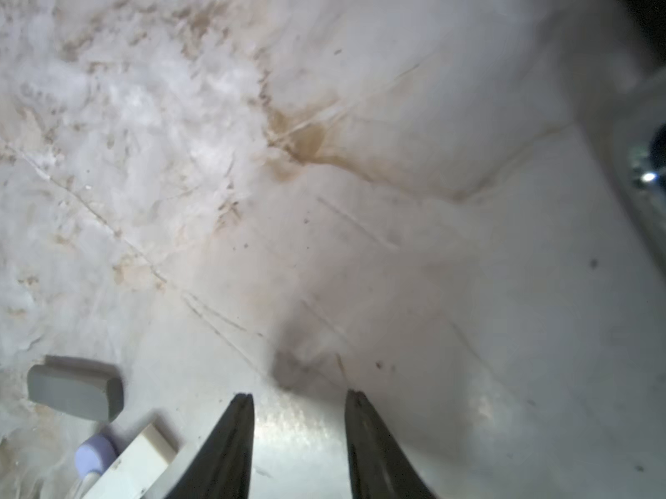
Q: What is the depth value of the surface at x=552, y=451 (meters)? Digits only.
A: 0.088
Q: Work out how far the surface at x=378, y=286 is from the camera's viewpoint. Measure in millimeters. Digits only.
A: 93
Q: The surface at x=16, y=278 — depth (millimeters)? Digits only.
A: 128
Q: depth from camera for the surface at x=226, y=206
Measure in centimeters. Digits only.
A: 10.2
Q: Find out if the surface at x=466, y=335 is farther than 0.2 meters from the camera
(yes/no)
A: No.
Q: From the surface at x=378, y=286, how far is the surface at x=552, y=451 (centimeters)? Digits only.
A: 6.4
